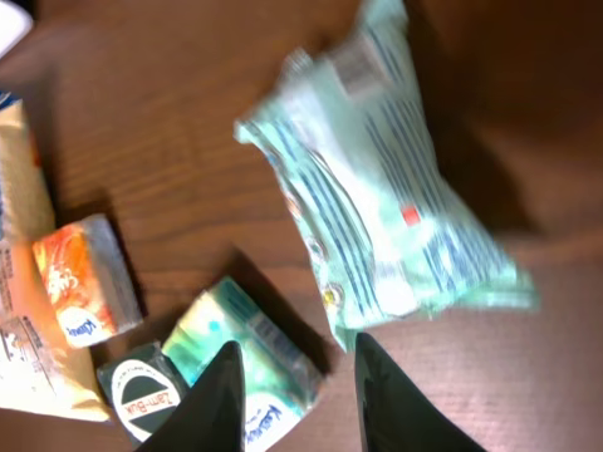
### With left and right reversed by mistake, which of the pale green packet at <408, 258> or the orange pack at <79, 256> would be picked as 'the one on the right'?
the orange pack

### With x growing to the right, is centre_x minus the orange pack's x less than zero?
no

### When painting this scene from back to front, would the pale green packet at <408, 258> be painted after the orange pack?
yes

